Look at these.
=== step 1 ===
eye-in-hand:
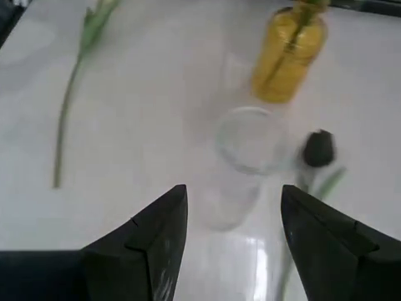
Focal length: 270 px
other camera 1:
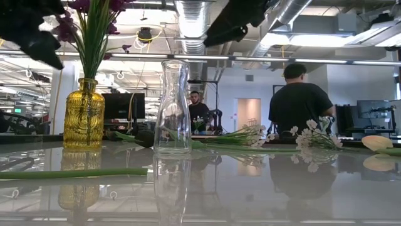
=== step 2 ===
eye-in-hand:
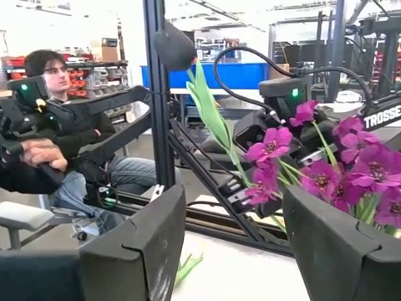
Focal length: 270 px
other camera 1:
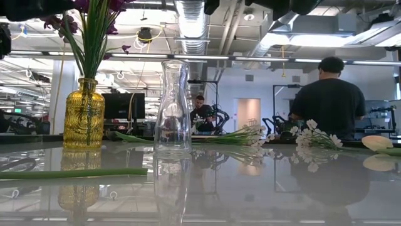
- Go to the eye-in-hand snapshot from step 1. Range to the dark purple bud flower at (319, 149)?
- The depth is 28.9cm.
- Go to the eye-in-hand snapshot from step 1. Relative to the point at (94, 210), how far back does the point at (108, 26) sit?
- The gap is 12.0cm.
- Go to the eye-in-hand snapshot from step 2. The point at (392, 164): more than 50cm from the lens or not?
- No
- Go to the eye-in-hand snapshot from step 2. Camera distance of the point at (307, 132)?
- Roughly 31.9cm.
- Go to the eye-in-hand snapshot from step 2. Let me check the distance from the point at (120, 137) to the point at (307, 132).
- About 47.7cm, straight-line.
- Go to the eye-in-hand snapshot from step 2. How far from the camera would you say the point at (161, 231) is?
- Looks like 6.8cm.
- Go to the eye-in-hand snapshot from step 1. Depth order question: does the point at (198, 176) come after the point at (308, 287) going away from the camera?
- Yes
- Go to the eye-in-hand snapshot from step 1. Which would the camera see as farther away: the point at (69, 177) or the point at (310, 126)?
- I'd go with the point at (310, 126).
